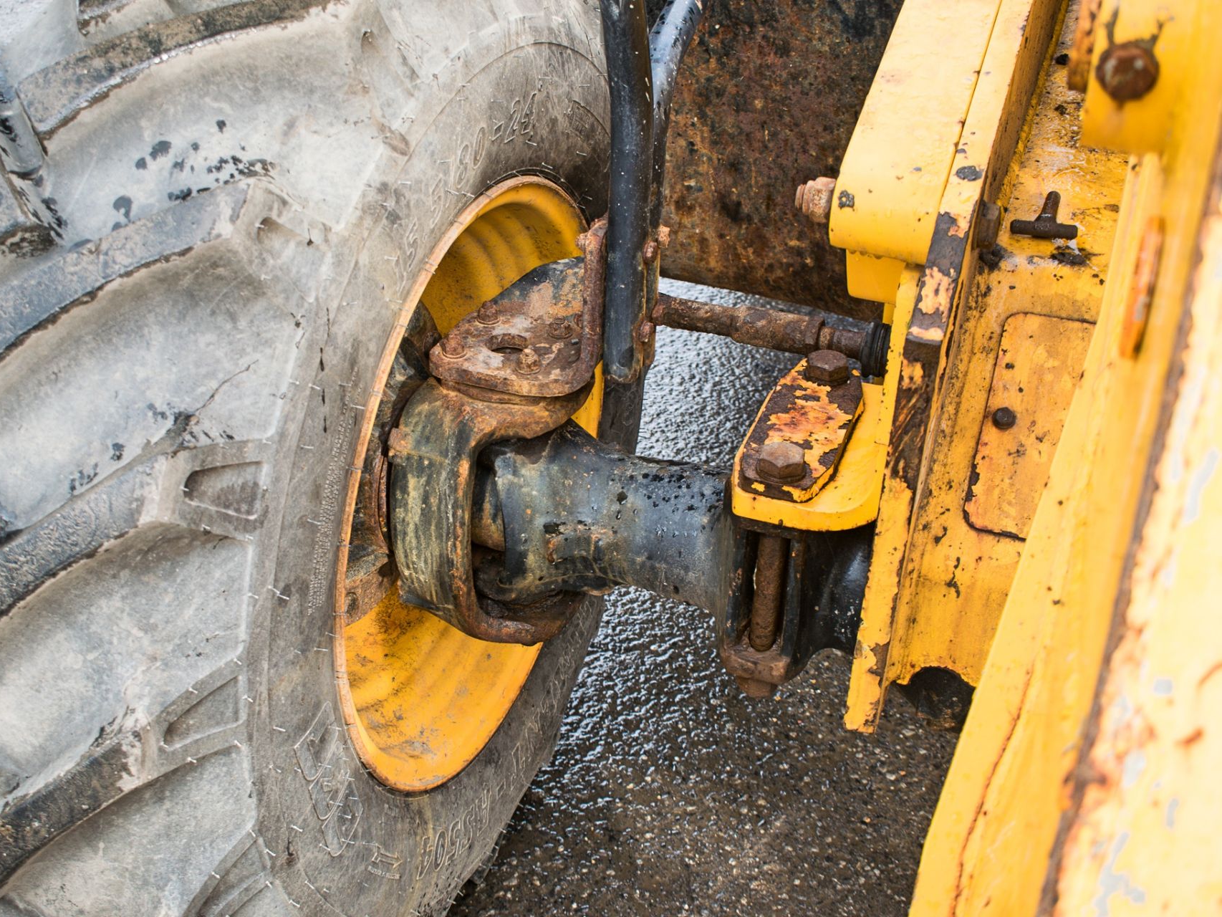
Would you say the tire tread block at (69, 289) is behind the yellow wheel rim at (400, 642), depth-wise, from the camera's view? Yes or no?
No

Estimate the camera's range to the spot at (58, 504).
93.7 cm

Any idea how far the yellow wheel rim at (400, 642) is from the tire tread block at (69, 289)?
48.9 cm

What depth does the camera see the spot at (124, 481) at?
92.6 cm

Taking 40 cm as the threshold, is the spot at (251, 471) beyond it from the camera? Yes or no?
Yes

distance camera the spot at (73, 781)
95.6 cm

